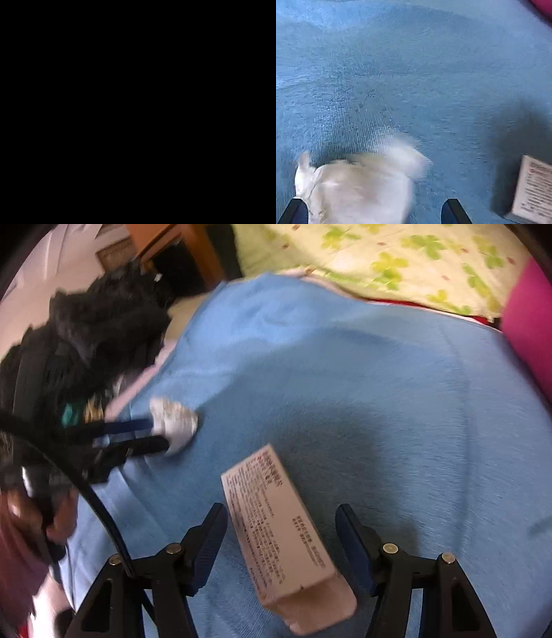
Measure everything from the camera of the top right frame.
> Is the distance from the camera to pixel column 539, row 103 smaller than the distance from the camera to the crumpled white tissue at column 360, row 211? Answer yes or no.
No.
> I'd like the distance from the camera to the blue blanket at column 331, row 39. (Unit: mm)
230 mm.
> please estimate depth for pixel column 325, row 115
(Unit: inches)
6.7 in.
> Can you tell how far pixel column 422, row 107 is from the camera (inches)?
7.7 in.
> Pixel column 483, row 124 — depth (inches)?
7.8 in.
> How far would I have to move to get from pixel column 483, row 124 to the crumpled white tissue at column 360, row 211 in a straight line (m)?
0.124 m.
